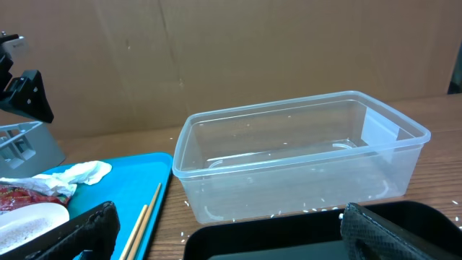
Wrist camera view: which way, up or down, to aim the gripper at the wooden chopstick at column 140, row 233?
It's down.
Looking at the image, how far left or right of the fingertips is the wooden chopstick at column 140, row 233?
Should be 0.122 m left.
